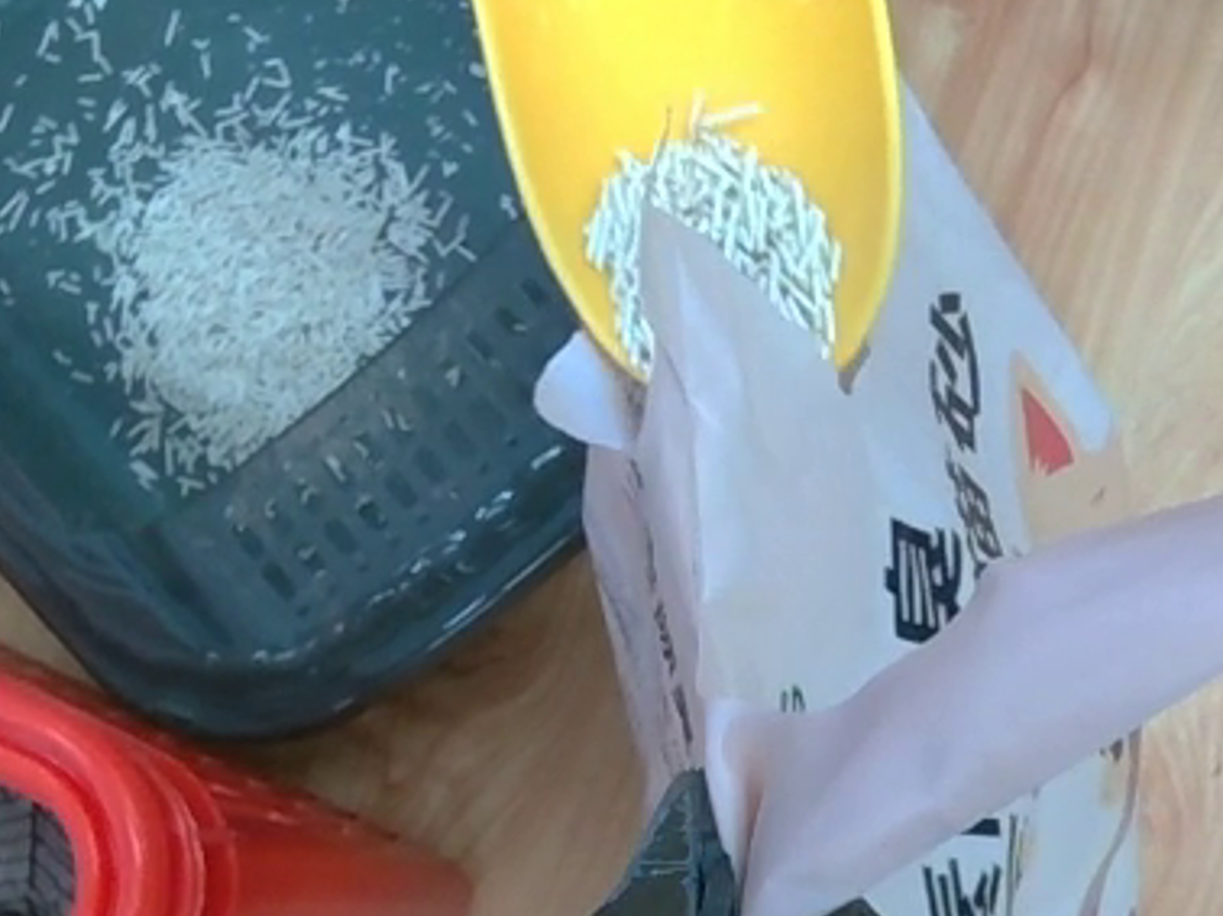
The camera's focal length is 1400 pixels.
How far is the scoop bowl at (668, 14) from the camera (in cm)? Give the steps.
Physical size ~ 5.8 cm
Opposite edges: (498, 116), (899, 98)
Size in the image = sqrt((899 - 498)**2 + (116 - 98)**2) = 401 px
Distance = focal length * physical size / size in the image = 1400 * 5.8 / 401 = 20.2 cm
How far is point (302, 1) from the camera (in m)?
0.468
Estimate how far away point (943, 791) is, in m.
0.111
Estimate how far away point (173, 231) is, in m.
0.461
